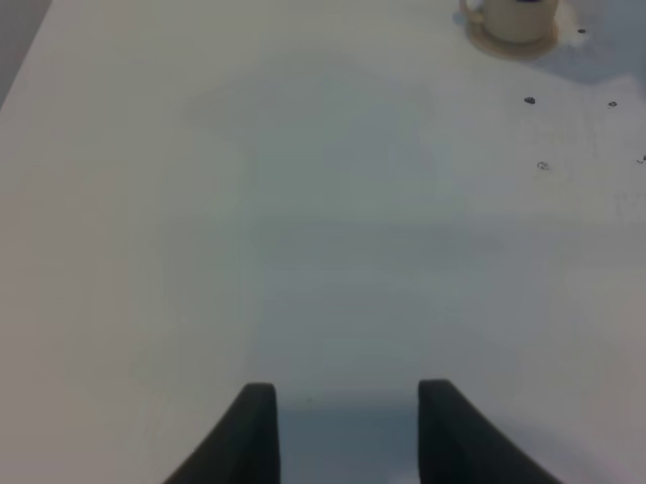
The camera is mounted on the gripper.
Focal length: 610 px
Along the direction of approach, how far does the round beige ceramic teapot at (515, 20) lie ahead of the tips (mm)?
400

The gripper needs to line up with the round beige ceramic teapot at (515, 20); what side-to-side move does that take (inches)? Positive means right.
5.6

